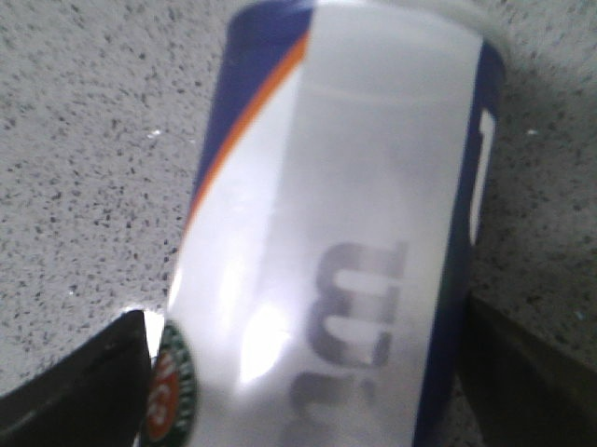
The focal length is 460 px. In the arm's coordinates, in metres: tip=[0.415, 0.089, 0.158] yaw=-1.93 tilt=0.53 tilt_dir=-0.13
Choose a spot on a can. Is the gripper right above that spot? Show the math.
Can: at (318, 291)
Going straight down, the gripper lands at: (307, 338)
Offset right in the picture ~ 0.006 m
Offset up in the picture ~ 0.012 m
Picture right, in the arm's axes = (cos(yaw), sin(yaw)) = (cos(-1.93), sin(-1.93)) = (-0.352, -0.936)
Picture up, in the arm's axes = (-sin(yaw), cos(yaw)) = (0.936, -0.352)
Move = offset right * picture right + offset up * picture up = 0.006 * (-0.352, -0.936) + 0.012 * (0.936, -0.352) = (0.009, -0.010) m
Goal = tip + move = (0.415, 0.089) + (0.009, -0.010) = (0.424, 0.079) m
Distance to move = sqrt(0.009**2 + (-0.010)**2) = 0.013 m
Lined up (within 0.02 m)? 0.013 < 0.02, so yes
